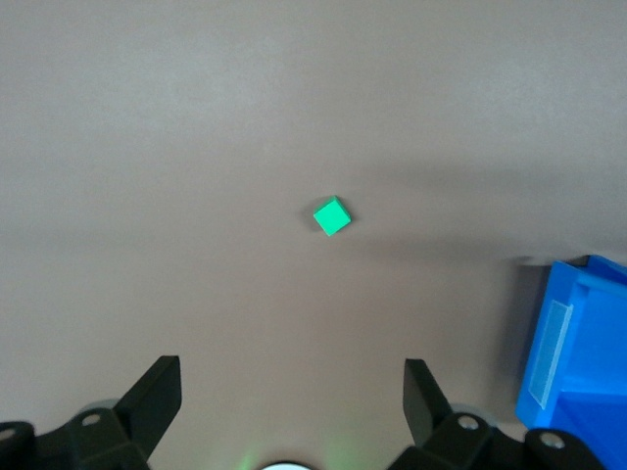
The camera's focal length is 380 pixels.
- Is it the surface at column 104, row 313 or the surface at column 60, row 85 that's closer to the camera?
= surface at column 60, row 85
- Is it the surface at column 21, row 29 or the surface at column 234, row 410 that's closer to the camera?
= surface at column 21, row 29
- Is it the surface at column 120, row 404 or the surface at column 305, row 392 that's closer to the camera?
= surface at column 120, row 404
